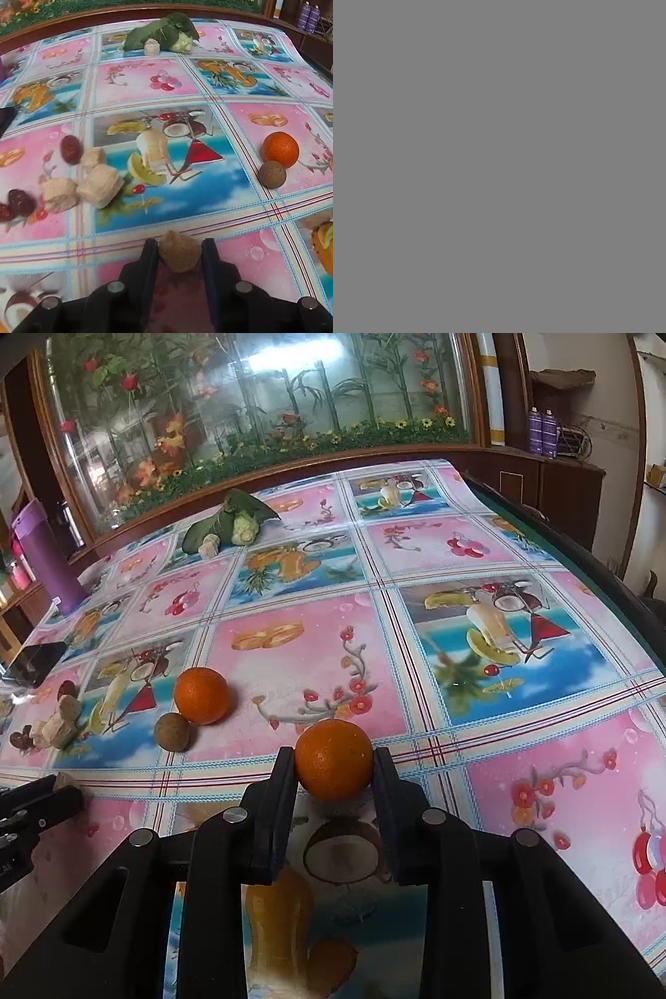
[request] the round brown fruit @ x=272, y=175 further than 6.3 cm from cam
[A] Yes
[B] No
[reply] A
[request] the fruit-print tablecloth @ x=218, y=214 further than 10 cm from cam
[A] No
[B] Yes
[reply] B
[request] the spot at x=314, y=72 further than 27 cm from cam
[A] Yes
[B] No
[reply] A
